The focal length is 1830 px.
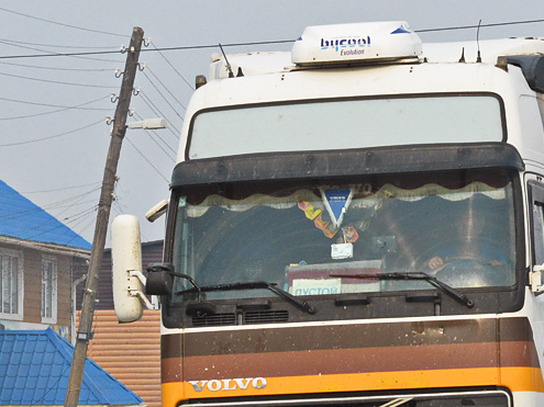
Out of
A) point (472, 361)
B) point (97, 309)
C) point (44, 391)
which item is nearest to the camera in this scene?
point (472, 361)

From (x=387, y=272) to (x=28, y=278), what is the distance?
35.7 meters

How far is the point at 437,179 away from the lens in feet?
38.2

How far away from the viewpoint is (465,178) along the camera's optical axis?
11.6m

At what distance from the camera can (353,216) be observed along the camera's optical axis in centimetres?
1162

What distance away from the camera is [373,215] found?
1159 cm

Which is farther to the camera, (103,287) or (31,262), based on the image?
(103,287)

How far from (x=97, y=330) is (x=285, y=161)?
47.0m

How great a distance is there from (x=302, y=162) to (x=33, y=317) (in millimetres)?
35473

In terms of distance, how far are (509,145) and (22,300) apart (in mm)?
35327

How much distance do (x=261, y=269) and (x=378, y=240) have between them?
769 millimetres

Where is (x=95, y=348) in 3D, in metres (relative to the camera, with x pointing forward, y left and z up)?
(57.92, 5.55, -4.56)

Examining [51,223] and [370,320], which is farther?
[51,223]

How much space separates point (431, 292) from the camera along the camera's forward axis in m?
11.3

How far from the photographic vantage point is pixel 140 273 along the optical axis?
11.7 m

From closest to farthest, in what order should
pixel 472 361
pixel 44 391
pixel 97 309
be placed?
1. pixel 472 361
2. pixel 44 391
3. pixel 97 309

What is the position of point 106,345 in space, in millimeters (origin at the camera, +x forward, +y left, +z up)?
(57426, 5159, -4423)

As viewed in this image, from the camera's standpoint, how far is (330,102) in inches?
479

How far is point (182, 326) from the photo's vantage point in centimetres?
1164

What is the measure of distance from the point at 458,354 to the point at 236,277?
1.51m

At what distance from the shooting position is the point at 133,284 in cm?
1177

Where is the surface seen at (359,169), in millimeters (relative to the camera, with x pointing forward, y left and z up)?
(11727, -563, 219)
